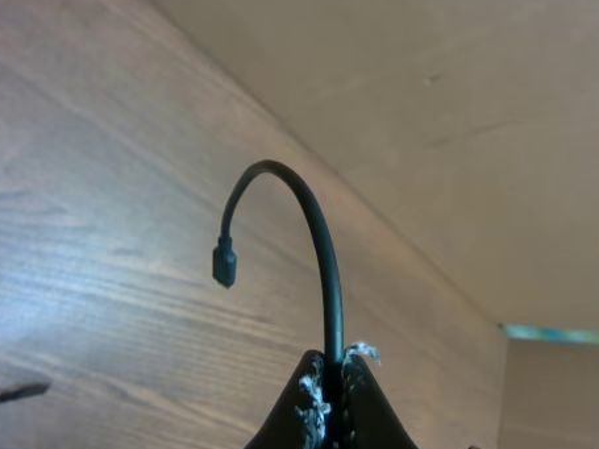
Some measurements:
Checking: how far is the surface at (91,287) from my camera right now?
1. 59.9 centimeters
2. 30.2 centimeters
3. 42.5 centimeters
3
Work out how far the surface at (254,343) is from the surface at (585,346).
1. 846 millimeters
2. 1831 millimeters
1
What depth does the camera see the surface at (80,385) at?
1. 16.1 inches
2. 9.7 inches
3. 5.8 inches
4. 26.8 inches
1
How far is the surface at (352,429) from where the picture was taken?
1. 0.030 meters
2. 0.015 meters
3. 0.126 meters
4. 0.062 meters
4
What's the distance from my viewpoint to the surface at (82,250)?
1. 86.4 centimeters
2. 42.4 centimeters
2
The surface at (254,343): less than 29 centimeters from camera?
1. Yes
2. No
2
